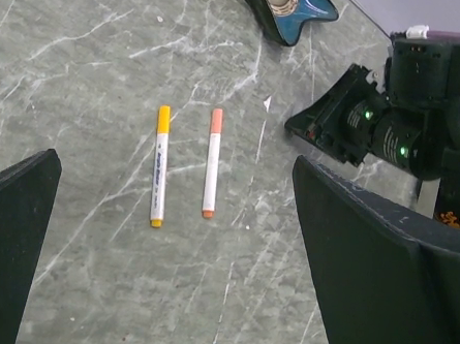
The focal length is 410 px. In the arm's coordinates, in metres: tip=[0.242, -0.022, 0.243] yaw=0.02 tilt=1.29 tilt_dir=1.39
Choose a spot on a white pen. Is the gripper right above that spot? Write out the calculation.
White pen: at (157, 208)
Going straight down, the gripper lands at: (21, 214)
Gap right in the image ≈ 0.124 m
Gap up in the image ≈ 0.015 m
Image right, in the arm's axes = (cos(yaw), sin(yaw)) = (cos(0.02), sin(0.02)) = (1.000, 0.020)
Image up, in the arm's axes = (-sin(yaw), cos(yaw)) = (-0.020, 1.000)
Move = gap right * image right + gap up * image up = 0.124 * (1.000, 0.020) + 0.015 * (-0.020, 1.000) = (0.124, 0.017) m
Target = tip + move = (0.242, -0.022) + (0.124, 0.017) = (0.366, -0.005) m
Length of the move = sqrt(0.124^2 + 0.017^2) = 0.125 m
Lined up (within 0.02 m)? 0.125 >= 0.02, so no
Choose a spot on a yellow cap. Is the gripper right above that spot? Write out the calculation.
Yellow cap: at (164, 112)
Going straight down, the gripper lands at: (21, 214)
Gap right in the image ≈ 0.126 m
Gap up in the image ≈ 0.113 m
Image right, in the arm's axes = (cos(yaw), sin(yaw)) = (cos(0.02), sin(0.02)) = (1.000, 0.020)
Image up, in the arm's axes = (-sin(yaw), cos(yaw)) = (-0.020, 1.000)
Move = gap right * image right + gap up * image up = 0.126 * (1.000, 0.020) + 0.113 * (-0.020, 1.000) = (0.124, 0.116) m
Target = tip + move = (0.242, -0.022) + (0.124, 0.116) = (0.366, 0.094) m
Length of the move = sqrt(0.124^2 + 0.116^2) = 0.170 m
Lined up (within 0.02 m)? 0.170 >= 0.02, so no
